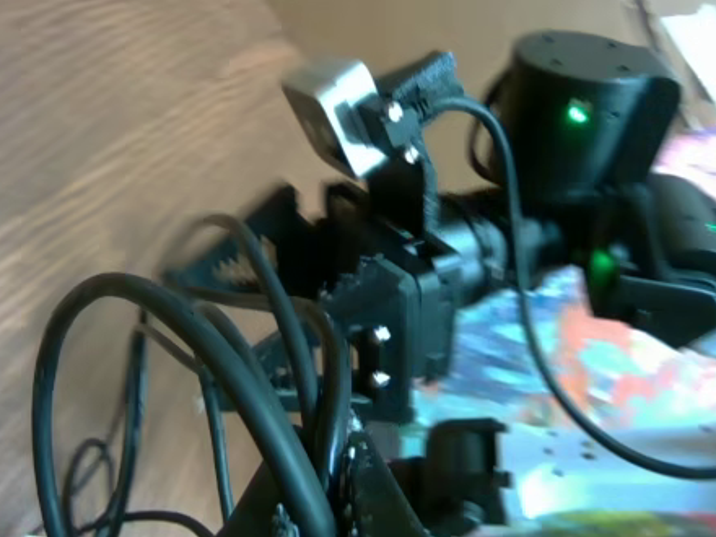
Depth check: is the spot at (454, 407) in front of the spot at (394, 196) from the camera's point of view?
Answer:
no
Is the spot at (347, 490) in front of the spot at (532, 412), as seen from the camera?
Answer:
yes
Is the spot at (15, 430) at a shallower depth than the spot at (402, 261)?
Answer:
no
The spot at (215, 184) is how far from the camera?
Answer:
approximately 53.9 cm
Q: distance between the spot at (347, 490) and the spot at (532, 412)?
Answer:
approximately 121.3 cm
